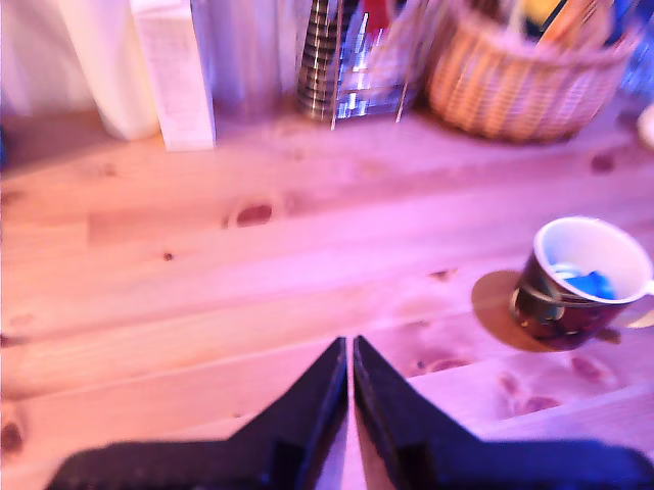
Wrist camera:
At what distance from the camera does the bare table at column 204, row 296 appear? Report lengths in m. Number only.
0.398

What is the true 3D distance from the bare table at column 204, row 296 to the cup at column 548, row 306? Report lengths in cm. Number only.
27.4

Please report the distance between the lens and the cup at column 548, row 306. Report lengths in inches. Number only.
13.7

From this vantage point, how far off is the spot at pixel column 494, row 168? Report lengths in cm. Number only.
53.0

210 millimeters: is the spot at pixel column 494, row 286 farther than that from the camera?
yes

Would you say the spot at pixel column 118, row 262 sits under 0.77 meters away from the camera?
yes

